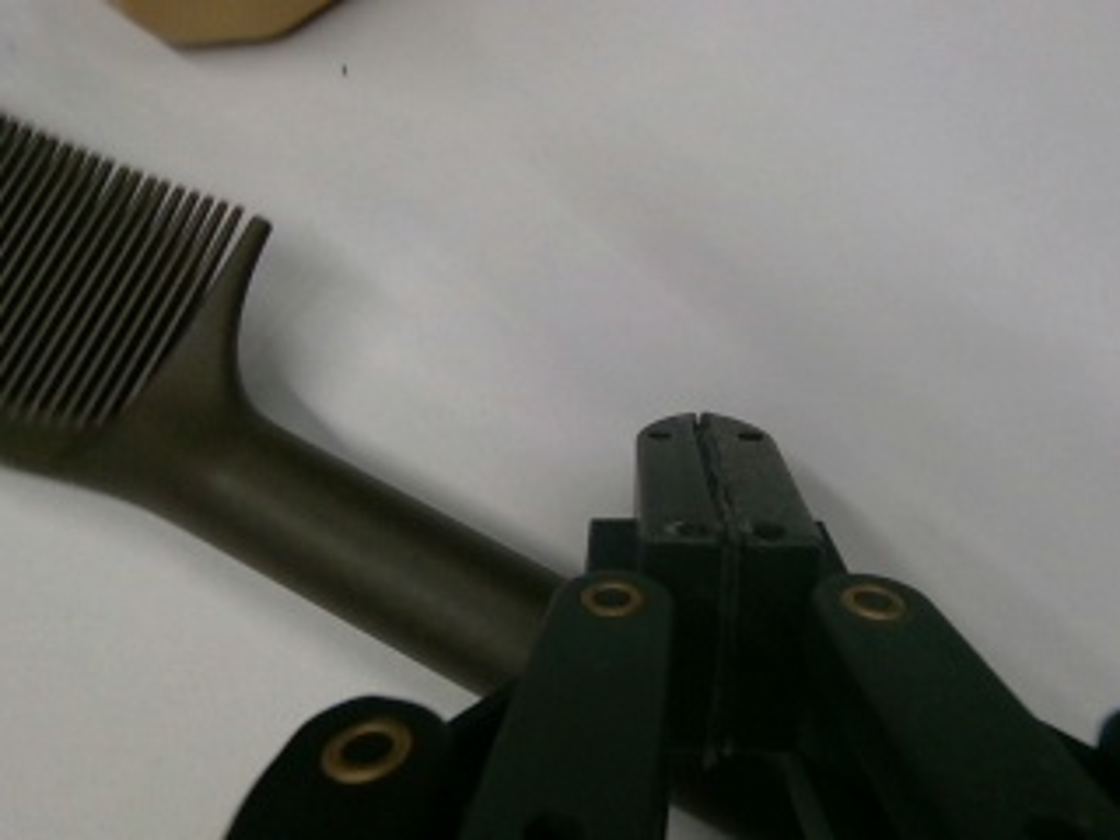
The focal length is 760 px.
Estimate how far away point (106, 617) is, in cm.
10.9
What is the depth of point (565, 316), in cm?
13.0
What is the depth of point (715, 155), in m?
0.145
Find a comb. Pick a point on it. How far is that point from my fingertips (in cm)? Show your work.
Where the fingertips would meet: pixel (682, 464), depth ≈ 11.2 cm
Comb: pixel (68, 267), depth ≈ 10.9 cm
Forward = object depth - fingertip depth = 10.9 - 11.2 = -0.3 cm
Right of the fingertips ≈ -8.9 cm
Down from the fingertips ≈ -2.8 cm
Straight-line distance = √(forward² + right² + down²) = √((-0.3)² + (-8.9)² + (-2.8)²) = 9.3 cm
